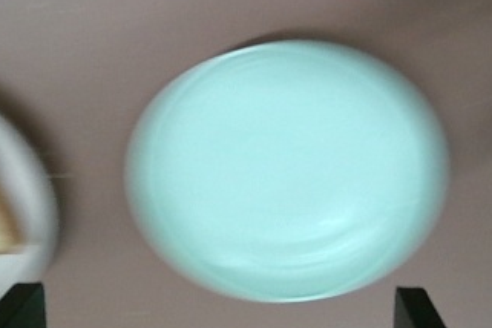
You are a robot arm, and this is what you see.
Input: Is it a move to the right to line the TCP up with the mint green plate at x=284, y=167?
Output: yes
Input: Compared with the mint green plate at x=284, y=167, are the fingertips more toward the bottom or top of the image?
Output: bottom
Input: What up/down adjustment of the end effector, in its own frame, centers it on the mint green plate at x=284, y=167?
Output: 1.1 inches down
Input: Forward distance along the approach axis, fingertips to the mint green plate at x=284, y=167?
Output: 9.9 inches
